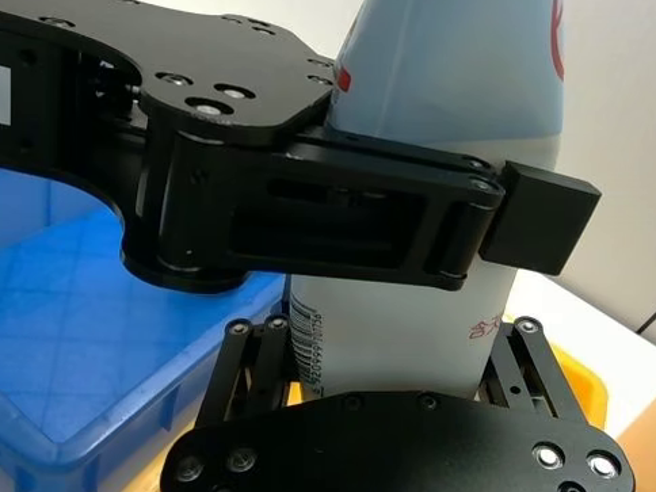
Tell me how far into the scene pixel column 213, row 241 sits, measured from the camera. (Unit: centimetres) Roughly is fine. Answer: 8
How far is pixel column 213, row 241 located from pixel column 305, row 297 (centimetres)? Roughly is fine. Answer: 5
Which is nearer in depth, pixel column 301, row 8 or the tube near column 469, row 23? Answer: tube near column 469, row 23
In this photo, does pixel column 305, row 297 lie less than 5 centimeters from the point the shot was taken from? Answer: no
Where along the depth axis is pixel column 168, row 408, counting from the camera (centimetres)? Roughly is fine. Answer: 25
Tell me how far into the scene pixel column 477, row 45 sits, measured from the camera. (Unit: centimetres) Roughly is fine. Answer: 8
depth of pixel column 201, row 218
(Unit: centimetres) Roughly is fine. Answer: 8
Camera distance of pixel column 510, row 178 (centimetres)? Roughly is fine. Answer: 10
